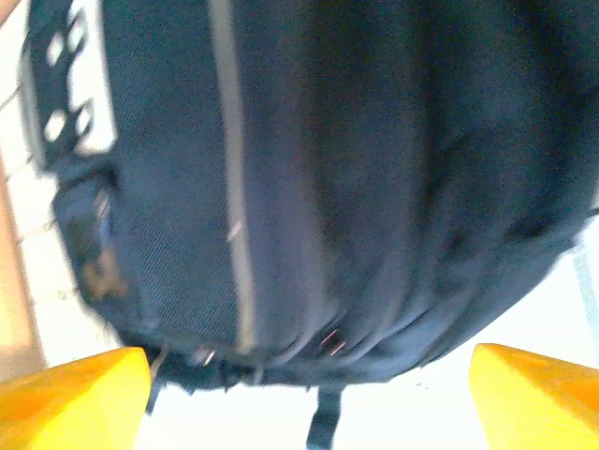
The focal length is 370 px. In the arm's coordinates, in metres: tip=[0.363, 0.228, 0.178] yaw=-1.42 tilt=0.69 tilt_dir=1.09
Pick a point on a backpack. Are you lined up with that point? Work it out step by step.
Backpack: at (316, 189)
Spot straight below the gripper: (425, 283)
Error right in the picture ≈ -0.038 m
Error up in the picture ≈ 0.046 m
Picture right, in the arm's axes = (cos(yaw), sin(yaw)) = (cos(-1.42), sin(-1.42)) = (0.150, -0.989)
Picture up, in the arm's axes = (-sin(yaw), cos(yaw)) = (0.989, 0.150)
Move = error right × picture right + error up × picture up = -0.038 × (0.150, -0.989) + 0.046 × (0.989, 0.150) = (0.040, 0.044) m
New position = tip + move = (0.363, 0.228) + (0.040, 0.044) = (0.403, 0.272) m
Distance to move = √(0.040² + 0.044²) = 0.059 m
Lined up (within 0.02 m)? 0.059 ≥ 0.02, so no
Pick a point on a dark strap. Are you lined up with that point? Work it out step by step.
Dark strap: at (325, 419)
Spot straight below the gripper: (425, 283)
Error right in the picture ≈ -0.095 m
Error up in the picture ≈ -0.134 m
Picture right, in the arm's axes = (cos(yaw), sin(yaw)) = (cos(-1.42), sin(-1.42)) = (0.150, -0.989)
Picture up, in the arm's axes = (-sin(yaw), cos(yaw)) = (0.989, 0.150)
Move = error right × picture right + error up × picture up = -0.095 × (0.150, -0.989) + (-0.134) × (0.989, 0.150) = (-0.147, 0.074) m
New position = tip + move = (0.363, 0.228) + (-0.147, 0.074) = (0.216, 0.302) m
Distance to move = √((-0.147)² + 0.074²) = 0.165 m
Lined up (within 0.02 m)? 0.165 ≥ 0.02, so no
